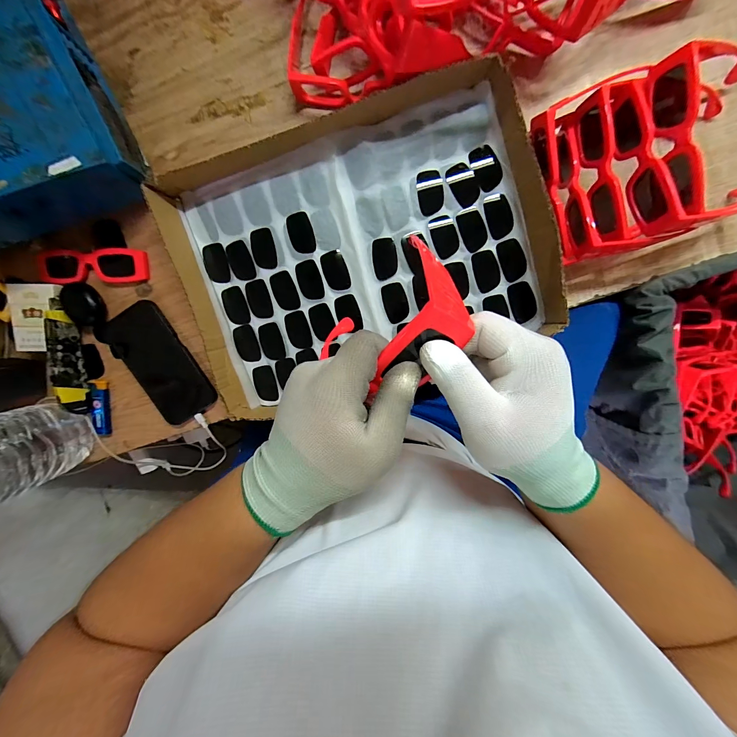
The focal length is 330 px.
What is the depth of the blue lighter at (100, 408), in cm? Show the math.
Edge pixels: (98, 379), (102, 437)
Actual span across the view ≈ 8.2 cm
Apparent span = √((102 − 98)² + (437 − 379)²) = 58 px
Distance = focal length × actual span ÷ apparent span = 330 × 8.2 ÷ 58 = 46.7 cm
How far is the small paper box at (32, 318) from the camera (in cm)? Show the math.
Edge pixels: (32, 283), (32, 352)
Actual span across the view ≈ 9.2 cm
Apparent span = 352 − 283 = 69 px
Distance = focal length × actual span ÷ apparent span = 330 × 9.2 ÷ 69 = 44.0 cm
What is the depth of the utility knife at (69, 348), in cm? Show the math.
Edge pixels: (59, 300), (70, 412)
Actual span across the view ≈ 15.2 cm
Apparent span = √((70 − 59)² + (412 − 300)²) = 113 px
Distance = focal length × actual span ÷ apparent span = 330 × 15.2 ÷ 113 = 44.4 cm
